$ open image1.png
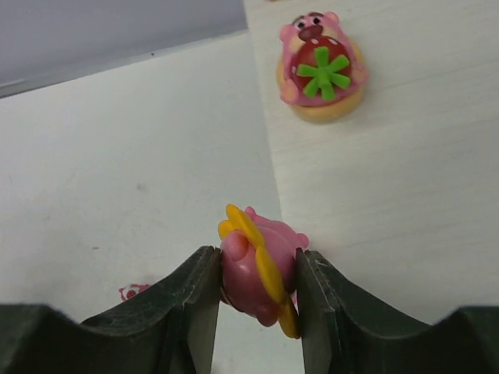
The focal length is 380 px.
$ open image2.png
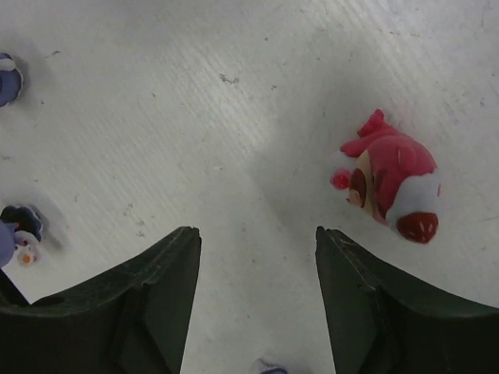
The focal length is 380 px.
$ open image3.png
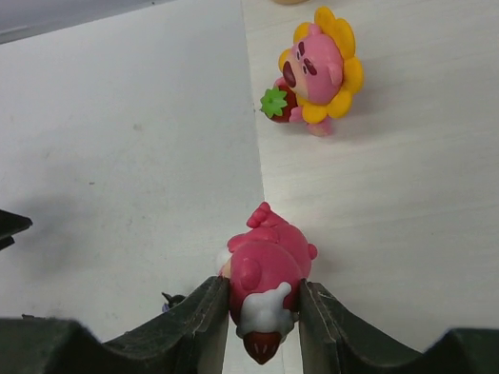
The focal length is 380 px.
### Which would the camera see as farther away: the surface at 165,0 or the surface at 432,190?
The surface at 165,0.

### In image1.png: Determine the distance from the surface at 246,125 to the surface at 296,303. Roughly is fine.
51 centimeters.

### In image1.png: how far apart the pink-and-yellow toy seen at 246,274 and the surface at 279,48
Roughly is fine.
17 centimeters.

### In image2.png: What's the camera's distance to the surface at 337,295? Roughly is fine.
12 centimeters.

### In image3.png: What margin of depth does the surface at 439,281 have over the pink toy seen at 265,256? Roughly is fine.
5 centimeters.

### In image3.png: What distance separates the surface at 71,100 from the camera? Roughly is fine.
69 centimeters.

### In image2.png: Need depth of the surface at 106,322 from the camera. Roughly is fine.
7 centimeters.

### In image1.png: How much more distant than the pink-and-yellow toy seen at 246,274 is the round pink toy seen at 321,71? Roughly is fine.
5 centimeters.

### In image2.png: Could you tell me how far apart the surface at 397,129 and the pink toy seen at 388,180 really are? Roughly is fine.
5 centimeters.

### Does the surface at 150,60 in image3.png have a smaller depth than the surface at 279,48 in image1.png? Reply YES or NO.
NO.

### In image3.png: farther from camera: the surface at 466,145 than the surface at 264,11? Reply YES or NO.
NO.

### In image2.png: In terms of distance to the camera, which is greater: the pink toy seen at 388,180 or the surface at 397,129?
The surface at 397,129.

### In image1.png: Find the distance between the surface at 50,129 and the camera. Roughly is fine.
74 centimeters.

